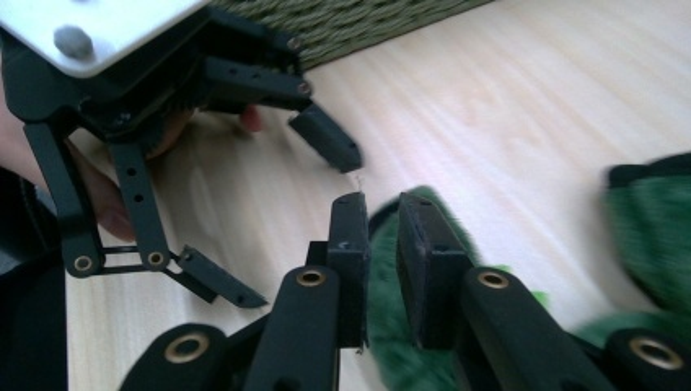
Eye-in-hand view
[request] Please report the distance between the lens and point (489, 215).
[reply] That's 17.6 centimetres.
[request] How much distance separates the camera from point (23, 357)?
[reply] 23.1 centimetres or so.
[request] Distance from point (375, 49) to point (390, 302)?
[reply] My estimate is 18.1 centimetres.
